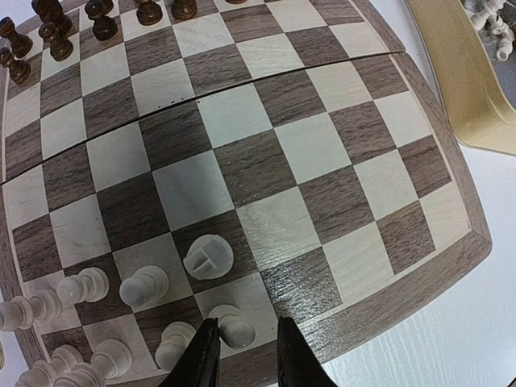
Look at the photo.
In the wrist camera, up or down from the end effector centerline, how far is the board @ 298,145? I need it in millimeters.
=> 51 millimetres up
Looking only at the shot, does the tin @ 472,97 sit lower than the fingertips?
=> No
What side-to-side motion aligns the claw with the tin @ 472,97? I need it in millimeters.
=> 151 millimetres to the right
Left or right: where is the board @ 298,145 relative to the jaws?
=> Right
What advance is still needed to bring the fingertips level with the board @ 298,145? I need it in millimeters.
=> 64 millimetres
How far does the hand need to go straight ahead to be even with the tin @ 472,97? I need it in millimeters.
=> 90 millimetres
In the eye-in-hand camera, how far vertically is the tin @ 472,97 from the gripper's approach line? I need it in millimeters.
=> 85 millimetres up
